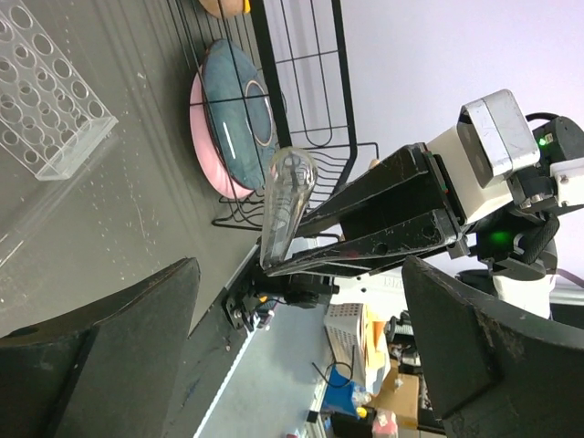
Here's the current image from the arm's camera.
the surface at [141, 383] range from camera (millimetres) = 97
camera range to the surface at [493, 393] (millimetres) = 76
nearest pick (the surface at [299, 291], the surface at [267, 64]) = surface at [267, 64]
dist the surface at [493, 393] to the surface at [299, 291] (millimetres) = 472
